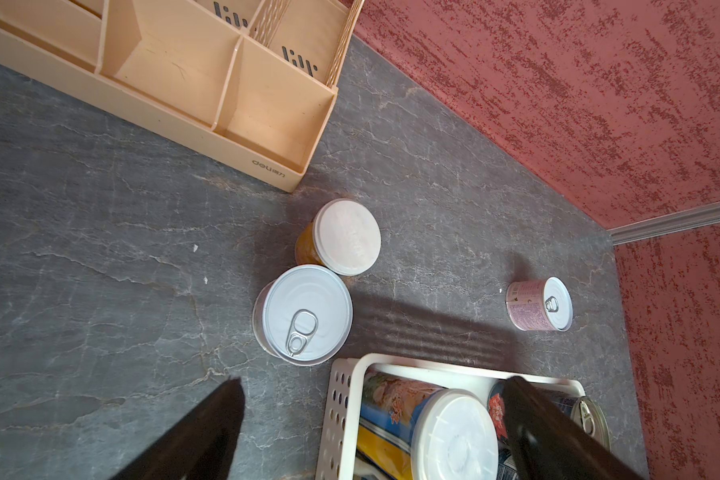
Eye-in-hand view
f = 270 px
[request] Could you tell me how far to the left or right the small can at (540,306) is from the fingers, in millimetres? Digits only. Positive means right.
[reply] 247
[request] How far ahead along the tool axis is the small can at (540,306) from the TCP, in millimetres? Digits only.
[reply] 250
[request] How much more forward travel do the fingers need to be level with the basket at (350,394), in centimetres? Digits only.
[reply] 6.8
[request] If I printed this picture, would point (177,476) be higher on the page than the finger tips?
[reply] no
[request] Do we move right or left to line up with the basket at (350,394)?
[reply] left
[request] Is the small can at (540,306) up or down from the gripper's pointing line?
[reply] down
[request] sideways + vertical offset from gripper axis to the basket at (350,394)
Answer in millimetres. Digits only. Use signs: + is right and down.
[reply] (-17, 100)
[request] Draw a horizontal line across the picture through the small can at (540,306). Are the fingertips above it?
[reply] no
